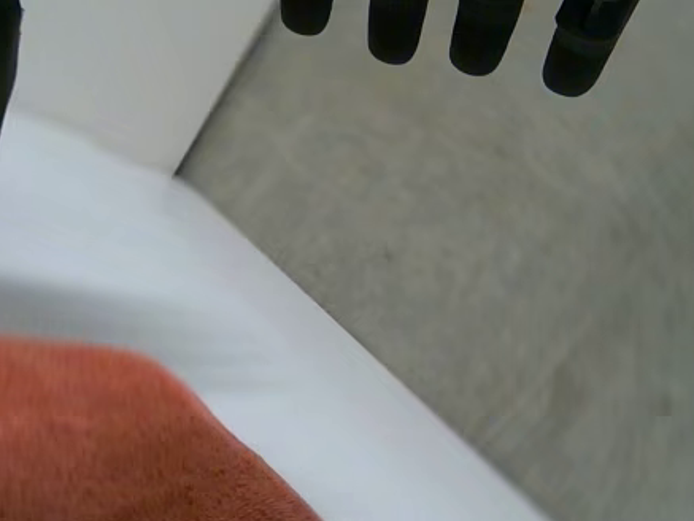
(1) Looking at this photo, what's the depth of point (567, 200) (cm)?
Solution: 64.9 cm.
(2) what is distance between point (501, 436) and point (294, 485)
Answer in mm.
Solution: 328 mm.
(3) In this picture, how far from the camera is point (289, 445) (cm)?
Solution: 41.6 cm.
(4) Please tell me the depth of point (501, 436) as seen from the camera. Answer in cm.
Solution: 64.3 cm.
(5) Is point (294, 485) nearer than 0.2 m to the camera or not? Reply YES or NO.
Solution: NO.
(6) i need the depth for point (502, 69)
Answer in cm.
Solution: 70.2 cm.
